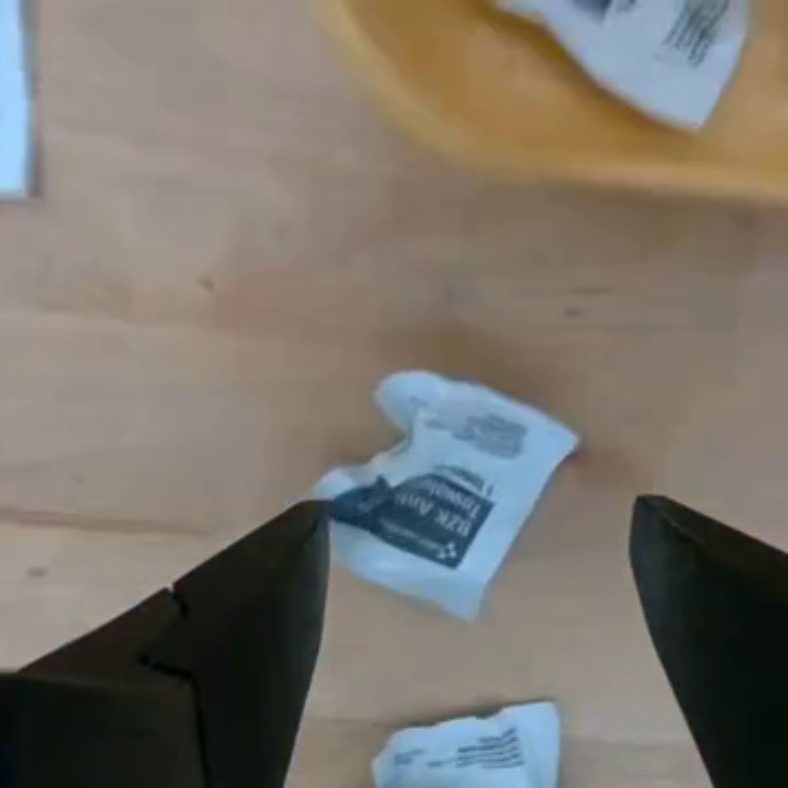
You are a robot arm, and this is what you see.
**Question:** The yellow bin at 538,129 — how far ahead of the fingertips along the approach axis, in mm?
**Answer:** 57 millimeters.

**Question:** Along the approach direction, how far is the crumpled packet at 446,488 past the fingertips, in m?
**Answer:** 0.045 meters.

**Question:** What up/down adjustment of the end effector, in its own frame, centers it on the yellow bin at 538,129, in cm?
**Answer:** 5.6 centimeters up.

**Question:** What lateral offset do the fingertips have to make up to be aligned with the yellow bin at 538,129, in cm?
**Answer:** 1.5 centimeters to the right.

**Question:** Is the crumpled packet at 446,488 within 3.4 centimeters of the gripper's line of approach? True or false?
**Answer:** True.

